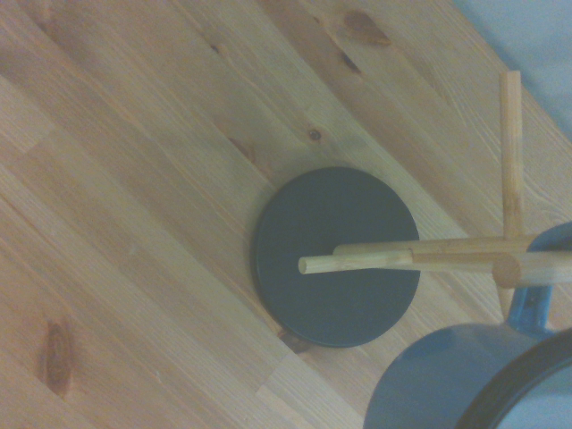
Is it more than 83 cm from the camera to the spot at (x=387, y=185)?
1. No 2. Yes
1. No
